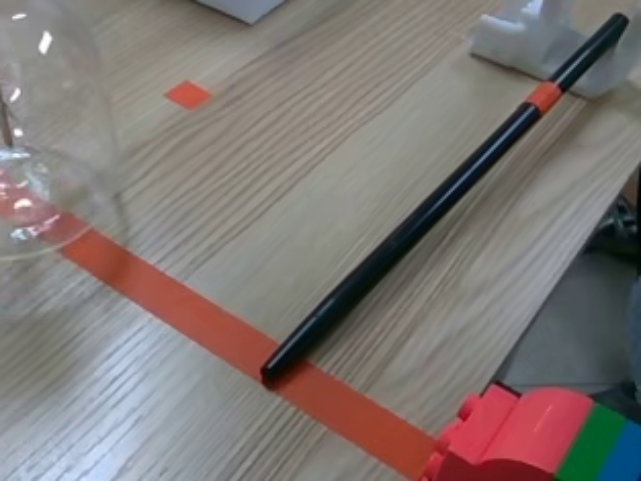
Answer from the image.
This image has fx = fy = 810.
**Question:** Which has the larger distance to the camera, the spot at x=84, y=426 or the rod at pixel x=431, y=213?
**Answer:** rod at pixel x=431, y=213

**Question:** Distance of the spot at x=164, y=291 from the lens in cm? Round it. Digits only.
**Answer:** 32

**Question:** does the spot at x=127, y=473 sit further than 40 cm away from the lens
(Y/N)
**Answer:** N

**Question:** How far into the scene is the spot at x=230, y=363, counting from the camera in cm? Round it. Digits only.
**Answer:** 30

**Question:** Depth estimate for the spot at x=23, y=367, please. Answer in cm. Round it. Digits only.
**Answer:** 29

